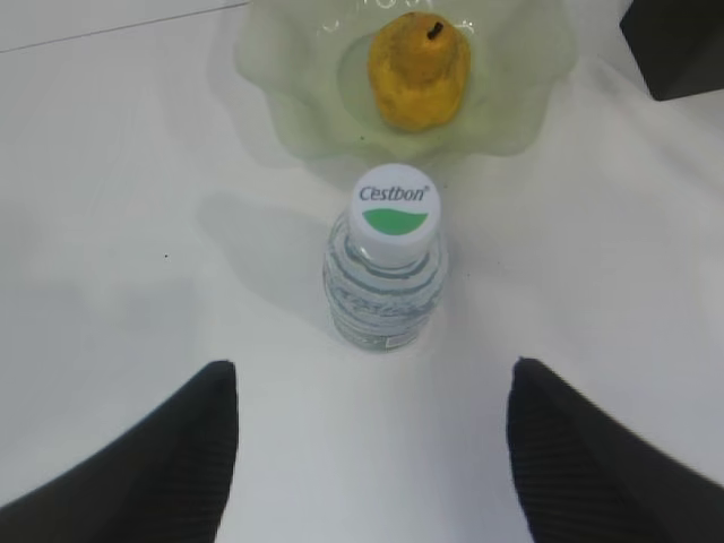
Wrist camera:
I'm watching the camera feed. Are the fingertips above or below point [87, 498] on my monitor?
In the picture, the fingertips are above point [87, 498].
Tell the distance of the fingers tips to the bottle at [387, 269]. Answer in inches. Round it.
The fingertips are 3 in from the bottle at [387, 269].
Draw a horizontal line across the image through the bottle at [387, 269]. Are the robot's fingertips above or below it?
In the image, the robot's fingertips are below the bottle at [387, 269].
